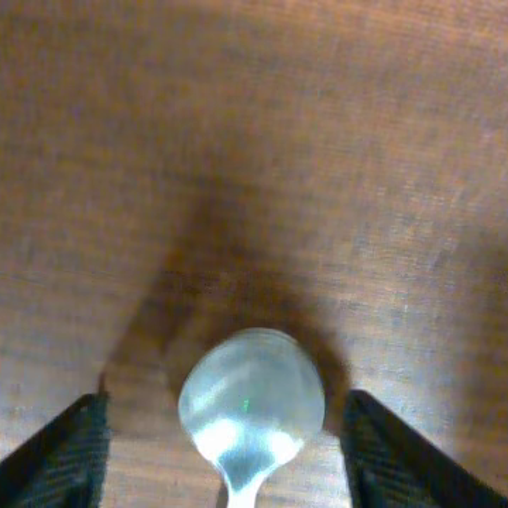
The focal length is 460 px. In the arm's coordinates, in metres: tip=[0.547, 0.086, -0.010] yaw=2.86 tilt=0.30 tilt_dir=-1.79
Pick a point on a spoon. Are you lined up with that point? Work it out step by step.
Spoon: at (250, 404)
Where the gripper would land: (224, 416)
Gap right in the image ≈ 0.006 m
Gap up in the image ≈ 0.006 m
Image right, in the arm's axes = (cos(yaw), sin(yaw)) = (cos(2.86), sin(2.86)) = (-0.961, 0.278)
Image up, in the arm's axes = (-sin(yaw), cos(yaw)) = (-0.278, -0.961)
Move = gap right * image right + gap up * image up = 0.006 * (-0.961, 0.278) + 0.006 * (-0.278, -0.961) = (-0.007, -0.004) m
New position = tip + move = (0.547, 0.086) + (-0.007, -0.004) = (0.540, 0.082) m
Length of the move = sqrt((-0.007)^2 + (-0.004)^2) = 0.008 m
Lined up (within 0.02 m)? 0.008 < 0.02, so yes
